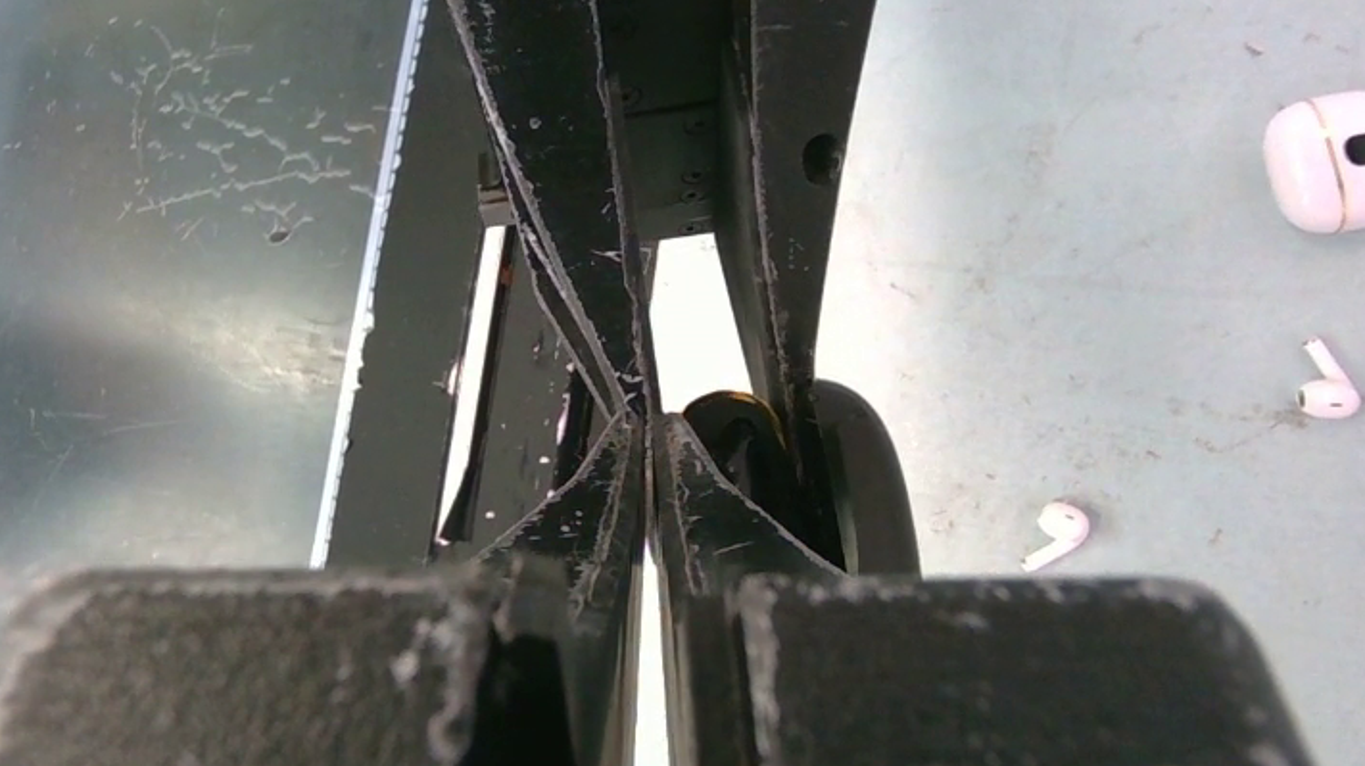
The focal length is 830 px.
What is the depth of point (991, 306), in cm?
35.6
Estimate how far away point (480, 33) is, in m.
0.123
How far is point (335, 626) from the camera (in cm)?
3.3
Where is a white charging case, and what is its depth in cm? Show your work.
Location: (1341, 152)
Opposite edges: (1326, 97), (1358, 227)
Span in pixels = √((1358 − 1326)² + (227 − 97)²) = 134 px
Real span ≈ 5.1 cm
Distance = focal length × real span / span in pixels = 830 × 5.1 / 134 = 31.6 cm
